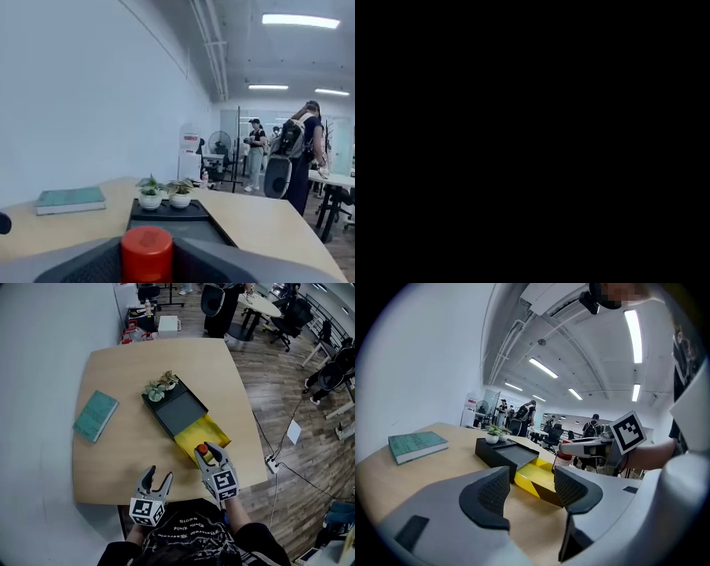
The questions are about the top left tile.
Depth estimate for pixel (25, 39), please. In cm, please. 43
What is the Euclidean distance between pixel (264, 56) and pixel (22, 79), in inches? 201
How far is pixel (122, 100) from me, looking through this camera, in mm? 1101
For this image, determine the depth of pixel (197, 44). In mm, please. 3299
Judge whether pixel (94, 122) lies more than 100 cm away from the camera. Nope
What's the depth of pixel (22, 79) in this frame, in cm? 44
